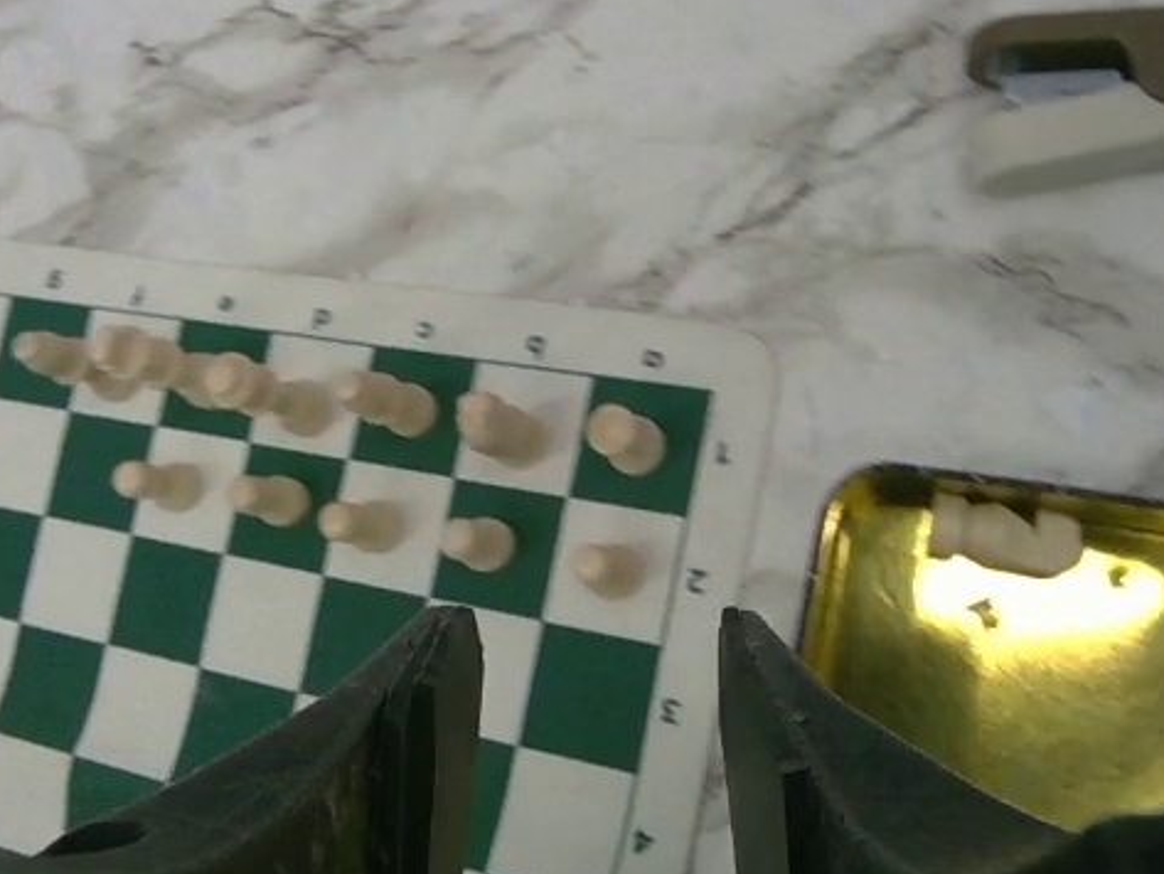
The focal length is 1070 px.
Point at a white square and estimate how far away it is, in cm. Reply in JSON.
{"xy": [131, 737], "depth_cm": 34.5}
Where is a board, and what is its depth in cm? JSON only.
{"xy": [65, 636], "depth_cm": 35.6}
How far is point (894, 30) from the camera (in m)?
0.31
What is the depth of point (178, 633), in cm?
34.5
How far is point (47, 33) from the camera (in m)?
0.39
